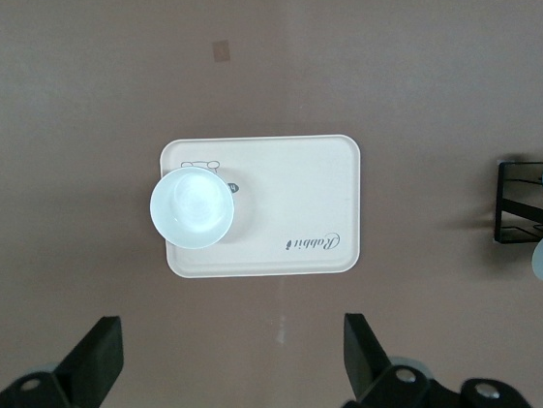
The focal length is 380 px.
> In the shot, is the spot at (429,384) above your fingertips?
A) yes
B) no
B
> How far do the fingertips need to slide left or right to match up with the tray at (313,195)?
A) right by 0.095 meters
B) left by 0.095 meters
A
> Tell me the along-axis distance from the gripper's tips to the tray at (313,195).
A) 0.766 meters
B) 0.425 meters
B
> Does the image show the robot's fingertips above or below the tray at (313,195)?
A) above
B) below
B
